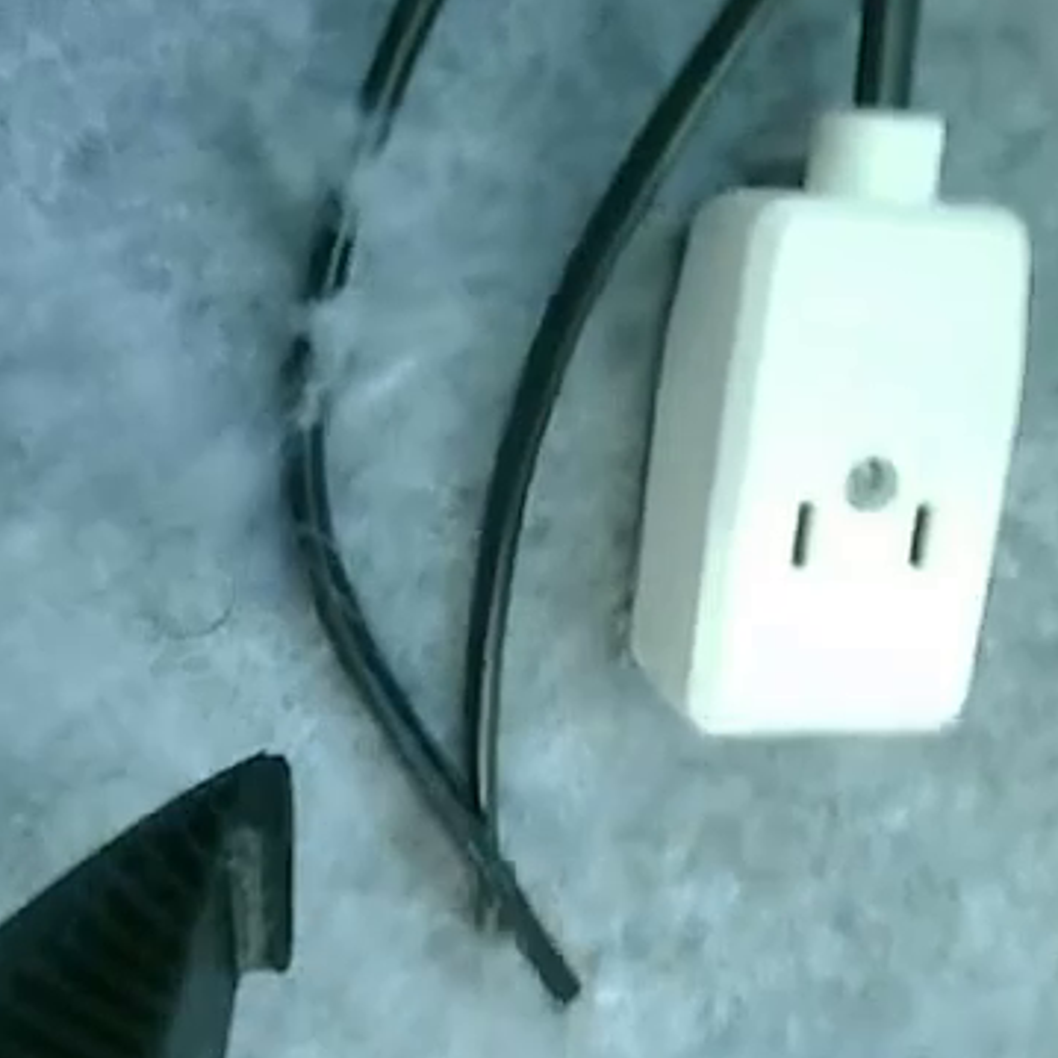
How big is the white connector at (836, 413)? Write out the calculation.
Actual size ≈ 5.5 cm
Edges: (799, 733), (872, 113)
Apparent size = √((872 - 799)² + (733 - 113)²) = 624 px
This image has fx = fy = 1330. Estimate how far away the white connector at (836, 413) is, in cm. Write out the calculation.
Depth = focal length · actual size / apparent size = 1330 · 5.5 / 624 = 11.7 cm
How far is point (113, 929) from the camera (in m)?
0.10
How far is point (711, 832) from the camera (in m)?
0.15
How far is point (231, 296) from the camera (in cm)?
12.4
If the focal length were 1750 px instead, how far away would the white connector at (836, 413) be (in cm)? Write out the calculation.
Depth = focal length · actual size / apparent size = 1750 · 5.5 / 624 = 15.4 cm
